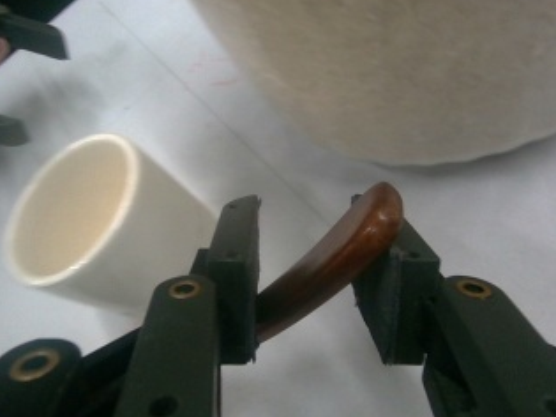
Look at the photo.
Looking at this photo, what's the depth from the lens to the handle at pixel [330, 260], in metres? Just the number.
0.083
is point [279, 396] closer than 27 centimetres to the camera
yes
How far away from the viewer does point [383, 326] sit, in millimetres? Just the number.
80
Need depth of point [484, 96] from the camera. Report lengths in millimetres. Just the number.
105
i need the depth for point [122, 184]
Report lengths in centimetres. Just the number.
16.8
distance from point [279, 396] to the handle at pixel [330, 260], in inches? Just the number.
3.4
